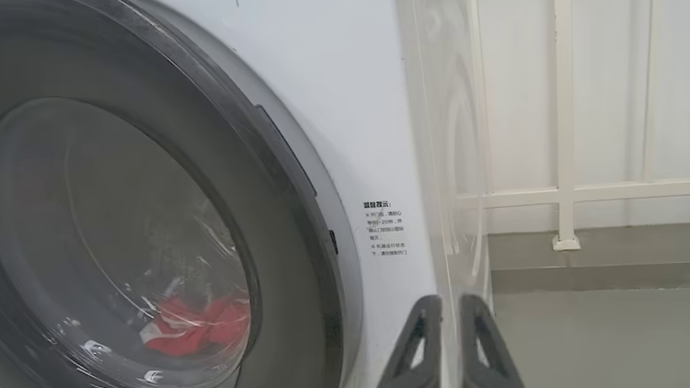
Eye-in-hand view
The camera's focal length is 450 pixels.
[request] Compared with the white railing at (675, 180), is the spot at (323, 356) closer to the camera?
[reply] Yes.
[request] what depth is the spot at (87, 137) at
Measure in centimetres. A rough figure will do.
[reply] 49
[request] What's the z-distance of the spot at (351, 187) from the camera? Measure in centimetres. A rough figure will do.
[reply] 35
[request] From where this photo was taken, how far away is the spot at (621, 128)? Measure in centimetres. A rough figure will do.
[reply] 112
